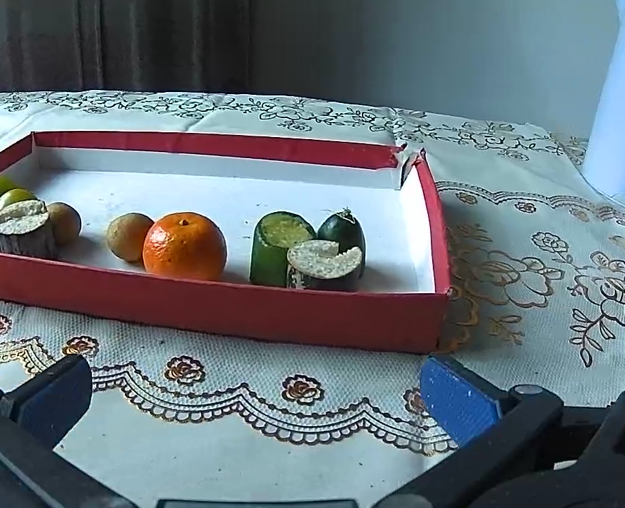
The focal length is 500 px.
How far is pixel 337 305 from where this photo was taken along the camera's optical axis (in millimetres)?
217

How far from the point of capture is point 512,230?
36.0 centimetres

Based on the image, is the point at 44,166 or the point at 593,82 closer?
the point at 44,166

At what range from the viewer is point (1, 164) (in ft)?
1.101

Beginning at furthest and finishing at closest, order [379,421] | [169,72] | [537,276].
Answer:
[169,72], [537,276], [379,421]

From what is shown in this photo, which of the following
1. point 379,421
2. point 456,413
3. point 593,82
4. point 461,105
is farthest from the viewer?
point 461,105

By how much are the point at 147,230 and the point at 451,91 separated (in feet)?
3.108

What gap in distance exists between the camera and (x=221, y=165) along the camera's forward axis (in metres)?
0.384

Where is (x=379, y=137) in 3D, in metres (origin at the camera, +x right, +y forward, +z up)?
(0.070, 0.516, 0.120)

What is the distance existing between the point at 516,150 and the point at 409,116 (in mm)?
139

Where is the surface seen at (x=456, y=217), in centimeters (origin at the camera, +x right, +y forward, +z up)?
(10.6, 36.5, 2.6)

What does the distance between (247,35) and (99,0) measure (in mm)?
496

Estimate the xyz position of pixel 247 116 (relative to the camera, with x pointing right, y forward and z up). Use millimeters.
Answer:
(-69, 535, 149)

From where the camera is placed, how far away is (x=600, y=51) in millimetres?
841

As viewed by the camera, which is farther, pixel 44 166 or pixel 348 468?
pixel 44 166

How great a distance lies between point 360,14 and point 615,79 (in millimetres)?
803

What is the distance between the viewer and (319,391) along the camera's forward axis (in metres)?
0.213

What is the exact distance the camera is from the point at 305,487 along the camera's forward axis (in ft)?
0.554

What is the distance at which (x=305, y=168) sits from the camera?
15.10 inches

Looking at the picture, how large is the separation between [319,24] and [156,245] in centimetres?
107.6

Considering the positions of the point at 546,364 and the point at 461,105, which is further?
the point at 461,105

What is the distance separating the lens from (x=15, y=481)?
2.35 inches

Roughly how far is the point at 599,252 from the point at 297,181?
24.0cm
